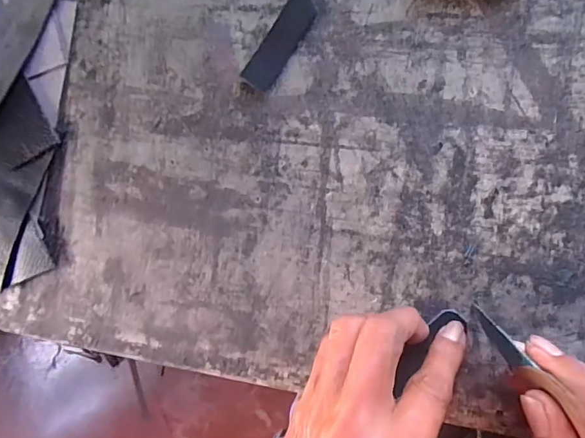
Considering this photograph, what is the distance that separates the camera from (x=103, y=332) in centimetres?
29.9

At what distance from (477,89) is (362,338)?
0.14m

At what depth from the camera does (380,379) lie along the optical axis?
0.18m

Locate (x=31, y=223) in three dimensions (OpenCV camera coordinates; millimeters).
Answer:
(-168, 3, 303)

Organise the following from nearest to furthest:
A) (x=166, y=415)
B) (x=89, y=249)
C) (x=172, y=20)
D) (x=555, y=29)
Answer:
(x=555, y=29) < (x=172, y=20) < (x=89, y=249) < (x=166, y=415)

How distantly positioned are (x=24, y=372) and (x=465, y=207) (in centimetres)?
158.3

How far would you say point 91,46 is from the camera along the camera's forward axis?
0.29 m

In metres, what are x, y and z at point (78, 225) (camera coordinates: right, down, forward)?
(-0.137, 0.004, 0.298)

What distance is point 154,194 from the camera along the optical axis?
0.28m

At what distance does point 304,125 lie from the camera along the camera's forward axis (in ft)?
0.82

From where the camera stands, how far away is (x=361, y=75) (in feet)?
0.78

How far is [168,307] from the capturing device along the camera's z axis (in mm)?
282

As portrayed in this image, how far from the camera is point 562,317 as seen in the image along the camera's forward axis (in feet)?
0.70

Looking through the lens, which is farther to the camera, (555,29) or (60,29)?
(60,29)

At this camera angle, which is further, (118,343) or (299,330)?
(118,343)

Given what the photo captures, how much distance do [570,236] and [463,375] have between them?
9.6 cm

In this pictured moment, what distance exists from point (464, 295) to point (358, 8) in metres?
0.17

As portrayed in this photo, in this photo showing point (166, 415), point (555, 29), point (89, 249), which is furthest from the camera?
point (166, 415)

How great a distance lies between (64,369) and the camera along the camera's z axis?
141.0 cm

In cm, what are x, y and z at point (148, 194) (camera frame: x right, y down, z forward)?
(-8.9, -1.6, 28.1)

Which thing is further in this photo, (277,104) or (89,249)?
(89,249)

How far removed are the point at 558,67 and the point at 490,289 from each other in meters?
0.12

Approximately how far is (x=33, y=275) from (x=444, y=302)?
10.44 inches
